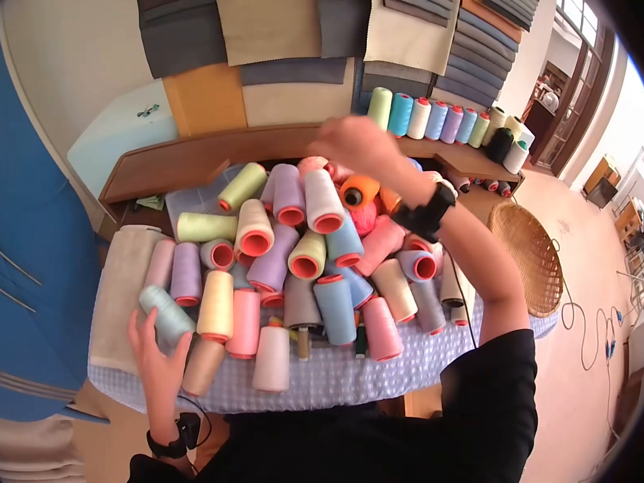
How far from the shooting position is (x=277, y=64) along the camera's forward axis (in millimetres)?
427

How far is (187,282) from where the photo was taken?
0.351 meters

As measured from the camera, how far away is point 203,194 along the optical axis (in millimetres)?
493

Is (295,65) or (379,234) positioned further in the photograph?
(295,65)

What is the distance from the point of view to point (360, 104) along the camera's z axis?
1.795 ft

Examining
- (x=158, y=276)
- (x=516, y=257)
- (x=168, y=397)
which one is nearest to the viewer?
(x=168, y=397)

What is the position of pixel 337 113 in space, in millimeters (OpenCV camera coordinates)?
(45, -325, 571)

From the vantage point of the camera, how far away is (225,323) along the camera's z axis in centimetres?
32.9

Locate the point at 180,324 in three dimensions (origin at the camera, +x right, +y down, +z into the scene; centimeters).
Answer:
(-20.1, 12.2, 30.1)

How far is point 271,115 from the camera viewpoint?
56.4 cm

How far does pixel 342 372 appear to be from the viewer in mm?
373

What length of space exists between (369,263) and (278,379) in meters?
0.237

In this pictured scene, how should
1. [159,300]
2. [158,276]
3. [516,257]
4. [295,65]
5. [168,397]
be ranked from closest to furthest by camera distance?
[168,397]
[159,300]
[158,276]
[295,65]
[516,257]

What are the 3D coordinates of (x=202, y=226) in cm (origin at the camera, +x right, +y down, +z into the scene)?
(-20.2, -2.5, 38.6)

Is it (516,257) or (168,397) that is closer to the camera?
(168,397)

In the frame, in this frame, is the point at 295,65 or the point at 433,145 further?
the point at 433,145

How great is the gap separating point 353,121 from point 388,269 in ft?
0.827

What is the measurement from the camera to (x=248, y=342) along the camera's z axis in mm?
350

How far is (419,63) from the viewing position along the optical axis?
0.432 m

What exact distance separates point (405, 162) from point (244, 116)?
469 millimetres

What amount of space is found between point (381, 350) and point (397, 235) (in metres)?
0.192

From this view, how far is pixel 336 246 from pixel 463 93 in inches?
21.85

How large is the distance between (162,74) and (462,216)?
64.5cm
